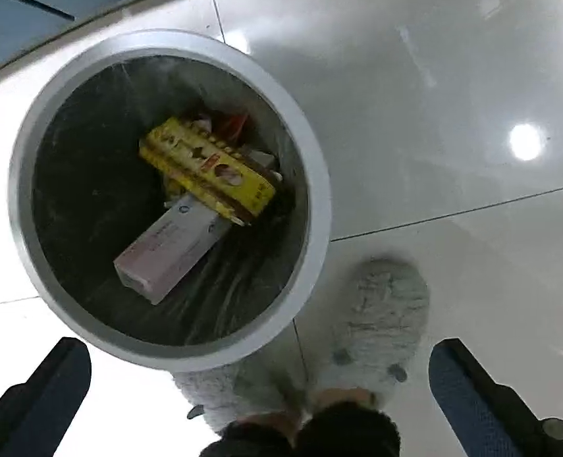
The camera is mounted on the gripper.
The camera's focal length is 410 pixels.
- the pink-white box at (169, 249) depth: 35.7 cm
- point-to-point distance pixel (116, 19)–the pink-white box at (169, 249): 37.3 cm
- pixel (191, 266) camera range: 37.5 cm
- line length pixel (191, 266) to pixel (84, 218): 11.4 cm
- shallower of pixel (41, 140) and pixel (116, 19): Pixel (41, 140)
